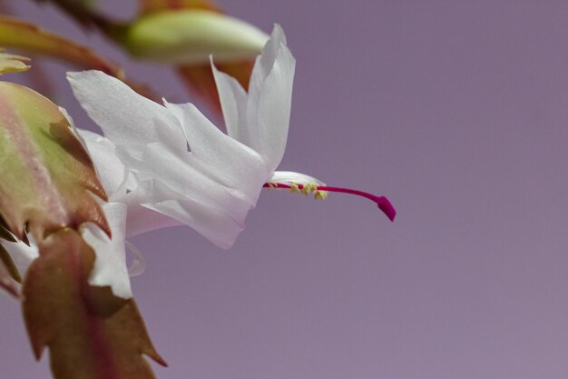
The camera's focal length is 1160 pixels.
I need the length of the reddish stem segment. roughly 2.2 centimetres
